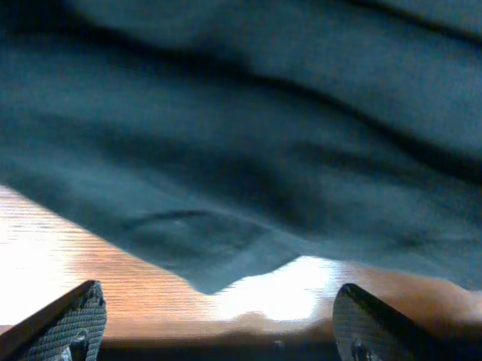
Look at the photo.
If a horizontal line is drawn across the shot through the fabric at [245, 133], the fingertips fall below it.
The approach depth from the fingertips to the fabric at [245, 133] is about 0.8 in.
